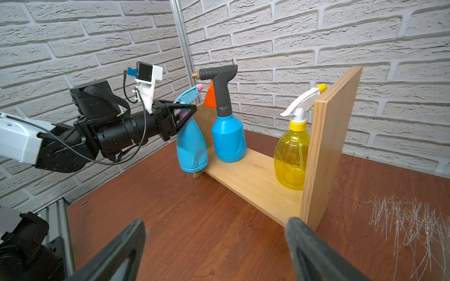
If the slim light-blue spray bottle at [193, 146]'s image x-coordinate (increasing rightward) were mistakenly reported using the yellow spray bottle at [290, 158]'s, would the value be too large or too small?
Answer: Too large.
Sweeping right in the camera image, does the gripper travel away from or toward the yellow spray bottle at [290, 158]?
Answer: Toward.
